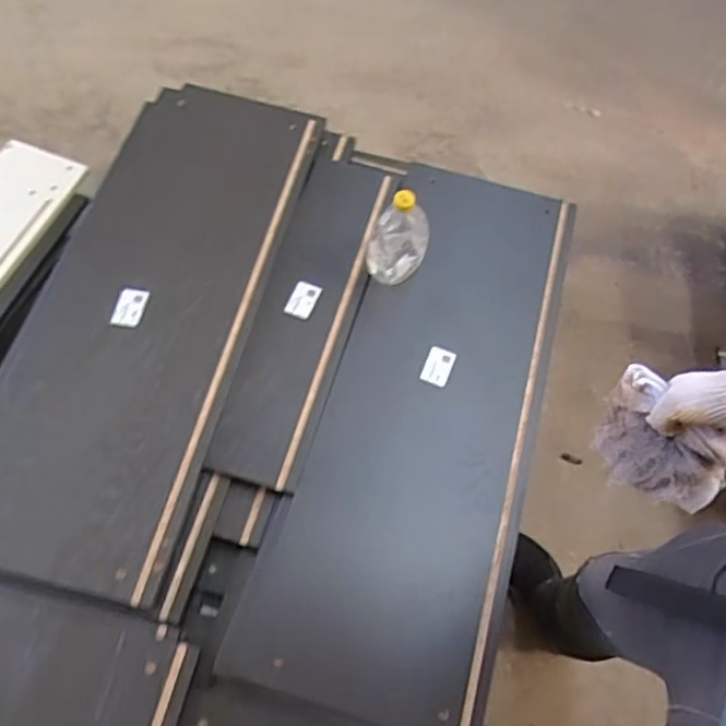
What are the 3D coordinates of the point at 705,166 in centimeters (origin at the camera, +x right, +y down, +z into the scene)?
(93.7, -53.8, 174.4)

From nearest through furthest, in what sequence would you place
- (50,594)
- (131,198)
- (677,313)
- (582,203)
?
(50,594), (131,198), (677,313), (582,203)

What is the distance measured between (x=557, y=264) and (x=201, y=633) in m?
0.82

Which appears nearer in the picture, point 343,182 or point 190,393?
point 190,393

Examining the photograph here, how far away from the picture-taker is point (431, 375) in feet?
3.36

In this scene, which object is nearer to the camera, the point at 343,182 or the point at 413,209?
the point at 413,209

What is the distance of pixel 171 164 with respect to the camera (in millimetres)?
1167

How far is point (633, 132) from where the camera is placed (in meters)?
1.79

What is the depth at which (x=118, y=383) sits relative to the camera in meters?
0.97

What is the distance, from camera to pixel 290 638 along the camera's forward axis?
88.9cm

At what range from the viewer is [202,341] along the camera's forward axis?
1030mm

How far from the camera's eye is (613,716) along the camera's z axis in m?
1.18

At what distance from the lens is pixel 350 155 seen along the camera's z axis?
4.073 feet

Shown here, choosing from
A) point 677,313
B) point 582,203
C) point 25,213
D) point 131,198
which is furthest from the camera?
point 582,203

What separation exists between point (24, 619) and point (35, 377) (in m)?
0.31

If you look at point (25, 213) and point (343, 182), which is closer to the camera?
point (343, 182)

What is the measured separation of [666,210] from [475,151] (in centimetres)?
53.0

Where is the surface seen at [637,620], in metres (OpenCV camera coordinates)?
(0.302, 0.283, 0.740)

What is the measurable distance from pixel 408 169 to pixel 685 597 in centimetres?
85.6

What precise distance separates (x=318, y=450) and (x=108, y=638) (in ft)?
1.15

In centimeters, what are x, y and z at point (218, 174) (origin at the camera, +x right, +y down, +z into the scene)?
(-26.0, -34.2, 118.2)

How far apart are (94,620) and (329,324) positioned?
0.52 meters

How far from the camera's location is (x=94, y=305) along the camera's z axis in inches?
40.46
